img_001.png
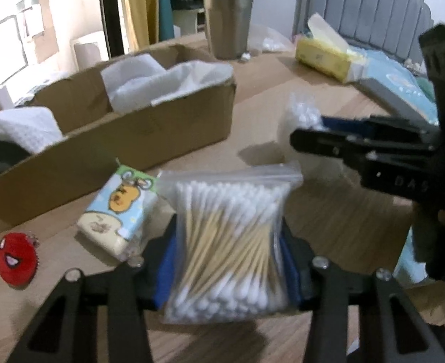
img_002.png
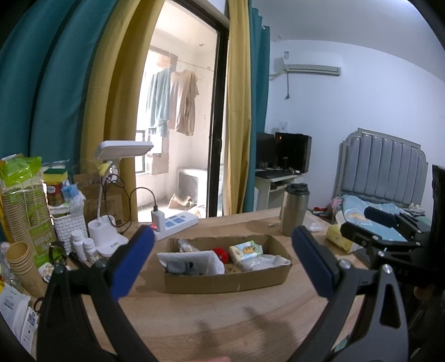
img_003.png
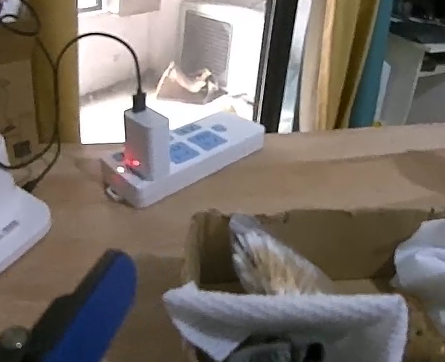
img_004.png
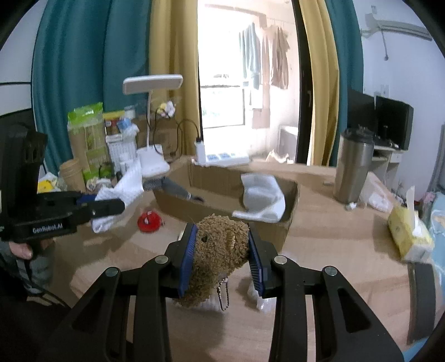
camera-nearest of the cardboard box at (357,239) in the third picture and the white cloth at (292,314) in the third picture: the white cloth
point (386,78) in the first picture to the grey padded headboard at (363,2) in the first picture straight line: 97.6 centimeters
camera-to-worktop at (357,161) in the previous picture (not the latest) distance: 46.7 centimeters
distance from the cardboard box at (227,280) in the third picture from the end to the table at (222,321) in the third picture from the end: 8.3 centimeters
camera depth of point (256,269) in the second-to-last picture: 24.5 centimeters
